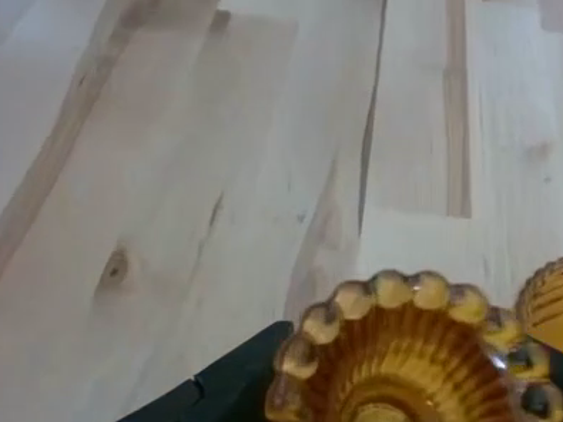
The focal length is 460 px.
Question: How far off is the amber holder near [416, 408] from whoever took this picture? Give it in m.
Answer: 0.083 metres

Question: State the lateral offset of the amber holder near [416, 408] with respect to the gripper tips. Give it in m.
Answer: 0.002 metres to the right

